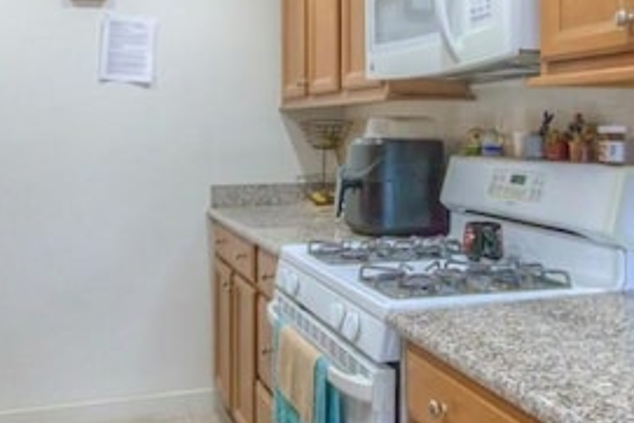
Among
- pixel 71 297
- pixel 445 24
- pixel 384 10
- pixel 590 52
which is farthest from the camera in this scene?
pixel 71 297

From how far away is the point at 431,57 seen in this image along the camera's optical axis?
195 cm

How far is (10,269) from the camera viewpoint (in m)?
3.31

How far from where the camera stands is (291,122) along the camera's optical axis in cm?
360

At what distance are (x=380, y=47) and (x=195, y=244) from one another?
158 centimetres

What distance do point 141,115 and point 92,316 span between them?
89cm

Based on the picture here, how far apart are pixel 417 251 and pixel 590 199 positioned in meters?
0.57

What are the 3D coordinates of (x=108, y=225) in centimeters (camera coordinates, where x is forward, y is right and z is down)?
(340, -90, 5)

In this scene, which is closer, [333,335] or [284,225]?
[333,335]

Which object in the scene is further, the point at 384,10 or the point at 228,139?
the point at 228,139

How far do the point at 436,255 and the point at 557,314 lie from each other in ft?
2.14

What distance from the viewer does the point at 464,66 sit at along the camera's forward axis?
71.2 inches

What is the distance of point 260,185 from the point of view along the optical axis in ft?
11.8

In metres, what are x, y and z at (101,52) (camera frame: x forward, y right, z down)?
(3.30, -0.93, -0.70)

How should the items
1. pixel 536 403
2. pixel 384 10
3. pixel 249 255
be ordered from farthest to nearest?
pixel 249 255, pixel 384 10, pixel 536 403

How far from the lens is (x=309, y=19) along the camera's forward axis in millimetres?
3075

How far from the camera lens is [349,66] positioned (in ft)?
8.81

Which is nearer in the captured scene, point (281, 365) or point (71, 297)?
point (281, 365)

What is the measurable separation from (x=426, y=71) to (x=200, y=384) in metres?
2.11

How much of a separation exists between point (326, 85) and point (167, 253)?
1119 mm

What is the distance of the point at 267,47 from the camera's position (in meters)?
3.52

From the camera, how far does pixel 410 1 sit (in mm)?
2057

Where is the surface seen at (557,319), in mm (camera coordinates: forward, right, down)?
(1444, 449, 194)
